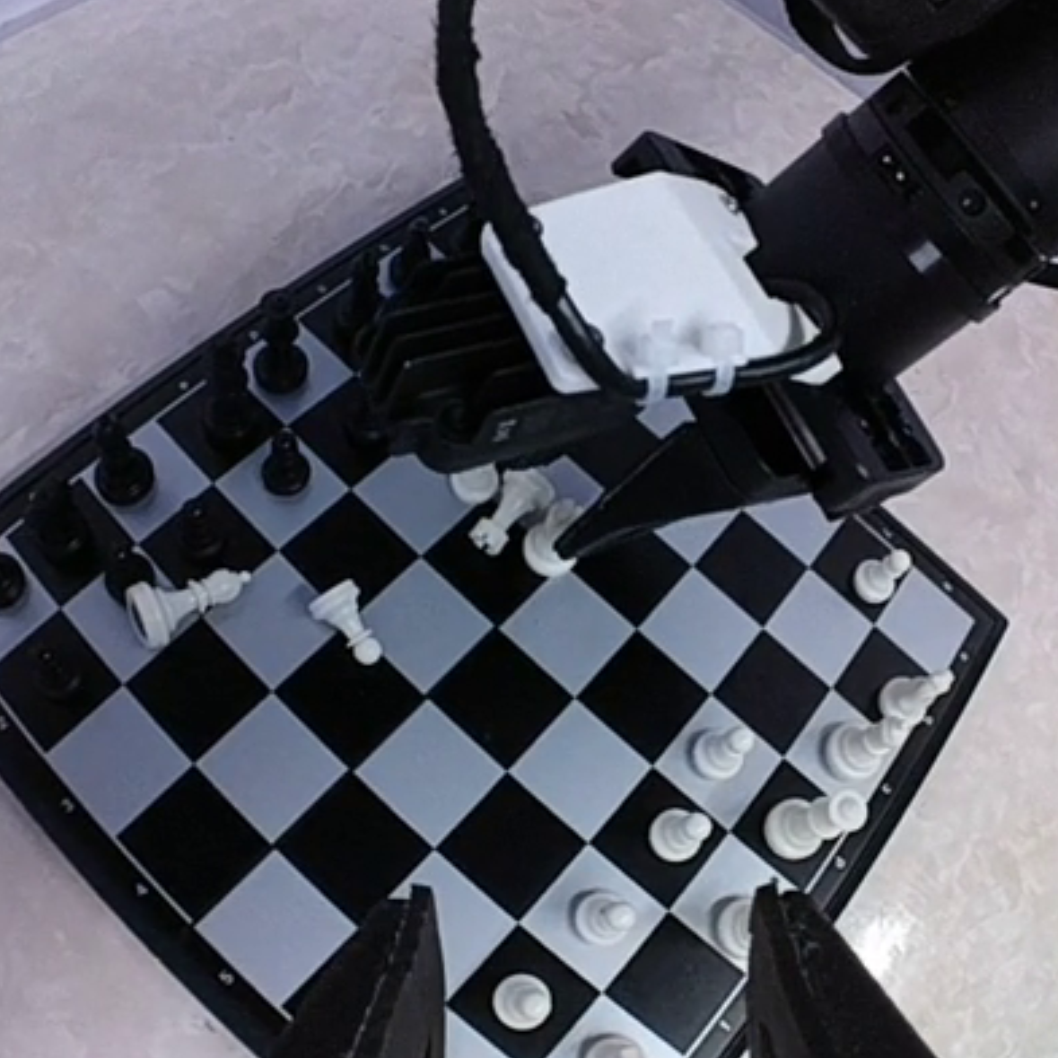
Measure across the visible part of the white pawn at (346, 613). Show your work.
Actual size ≈ 2.3 cm
Opposite edges: (326, 592), (381, 648)
Size in pixels = sqrt((381 - 326)^2 + (648 - 592)^2) = 78 px
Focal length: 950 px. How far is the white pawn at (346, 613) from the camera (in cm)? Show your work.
Distance from the camera = focal length * actual size / size in pixels = 950 * 2.3 / 78 = 28.0 cm
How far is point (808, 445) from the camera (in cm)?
20.0
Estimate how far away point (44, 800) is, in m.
0.226
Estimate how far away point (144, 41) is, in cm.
40.2
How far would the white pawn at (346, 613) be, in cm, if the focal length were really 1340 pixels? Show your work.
Distance from the camera = focal length * actual size / size in pixels = 1340 * 2.3 / 78 = 39.5 cm
